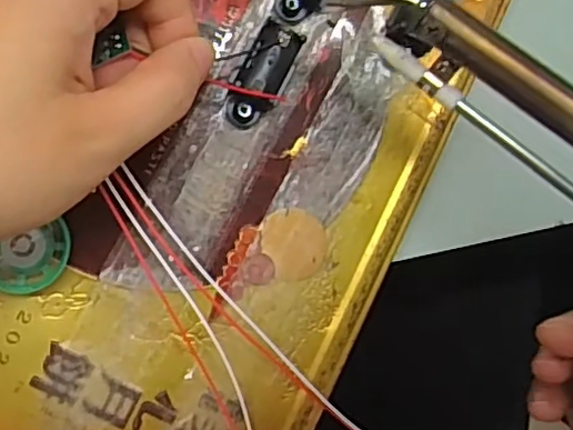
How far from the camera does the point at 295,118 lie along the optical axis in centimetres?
22.7

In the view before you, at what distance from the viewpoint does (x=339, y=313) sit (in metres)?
0.232

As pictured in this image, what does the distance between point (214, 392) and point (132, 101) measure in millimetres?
103

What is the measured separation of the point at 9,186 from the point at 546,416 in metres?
0.173

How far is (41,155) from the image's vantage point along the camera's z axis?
0.158 metres

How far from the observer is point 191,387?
0.222 meters

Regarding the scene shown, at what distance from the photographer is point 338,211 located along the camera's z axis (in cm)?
23.1

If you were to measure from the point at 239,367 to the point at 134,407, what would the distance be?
0.115 feet

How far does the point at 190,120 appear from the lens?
0.221 metres

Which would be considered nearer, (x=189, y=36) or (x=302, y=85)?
(x=189, y=36)

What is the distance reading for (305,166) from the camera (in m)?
0.228

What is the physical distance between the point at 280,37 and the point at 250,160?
1.66 inches

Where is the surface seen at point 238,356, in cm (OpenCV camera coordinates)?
(-1.6, 4.5, 22.5)

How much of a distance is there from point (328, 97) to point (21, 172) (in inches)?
4.35

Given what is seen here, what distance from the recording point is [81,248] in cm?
21.7

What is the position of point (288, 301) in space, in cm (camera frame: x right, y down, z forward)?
(0.0, 2.8, 22.9)

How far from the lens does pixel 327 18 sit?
0.750 feet

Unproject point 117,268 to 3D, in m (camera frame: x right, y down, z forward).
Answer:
(-0.055, 0.017, 0.219)

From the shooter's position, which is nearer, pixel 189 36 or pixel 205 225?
pixel 189 36

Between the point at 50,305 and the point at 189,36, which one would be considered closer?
the point at 189,36

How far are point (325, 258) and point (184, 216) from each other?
5.0 centimetres
